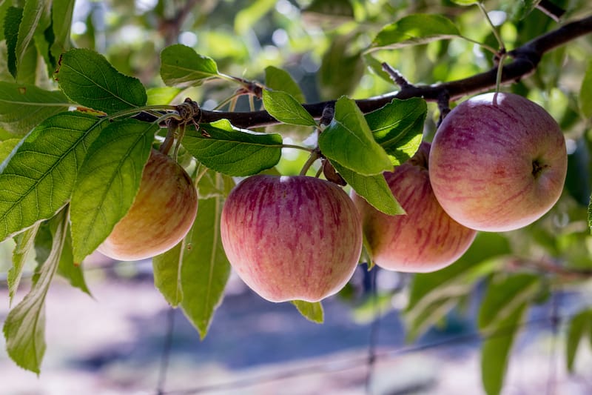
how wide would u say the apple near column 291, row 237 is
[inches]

I'd say 2.7 in.

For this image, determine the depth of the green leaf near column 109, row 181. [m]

Around 0.410 m.

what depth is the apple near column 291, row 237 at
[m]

Its depth is about 0.456 m.

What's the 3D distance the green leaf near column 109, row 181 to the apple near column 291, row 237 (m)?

Approximately 0.100 m.

